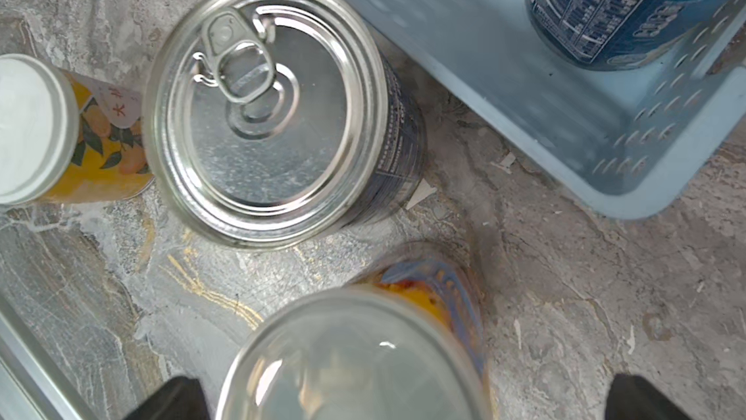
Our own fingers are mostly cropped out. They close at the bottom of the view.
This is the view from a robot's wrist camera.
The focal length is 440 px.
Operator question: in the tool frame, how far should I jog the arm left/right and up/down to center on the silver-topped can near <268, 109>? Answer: left 5.0 centimeters, up 3.2 centimeters
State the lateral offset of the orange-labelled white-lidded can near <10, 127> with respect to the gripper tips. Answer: left 18.8 centimeters
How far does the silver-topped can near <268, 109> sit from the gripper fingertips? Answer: about 9.6 centimeters
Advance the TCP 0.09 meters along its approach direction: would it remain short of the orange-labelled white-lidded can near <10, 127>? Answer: yes
